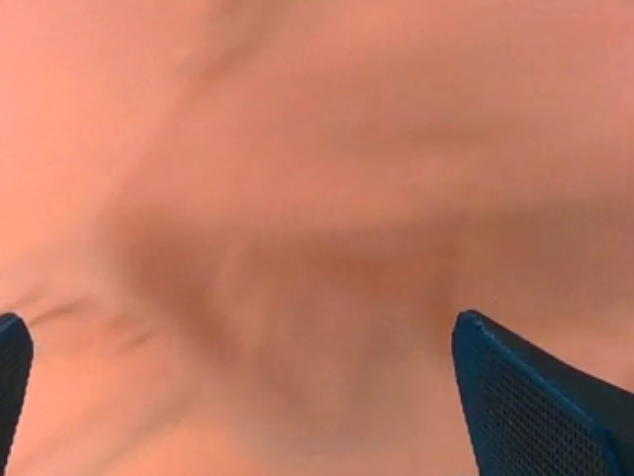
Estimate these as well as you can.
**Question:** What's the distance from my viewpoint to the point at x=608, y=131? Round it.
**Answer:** Approximately 19 centimetres

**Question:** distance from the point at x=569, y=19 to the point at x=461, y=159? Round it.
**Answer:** Approximately 4 centimetres

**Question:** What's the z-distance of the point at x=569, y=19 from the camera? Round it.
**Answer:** Approximately 19 centimetres

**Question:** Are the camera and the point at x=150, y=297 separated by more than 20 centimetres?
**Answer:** Yes

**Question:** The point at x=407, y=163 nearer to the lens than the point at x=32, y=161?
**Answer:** Yes

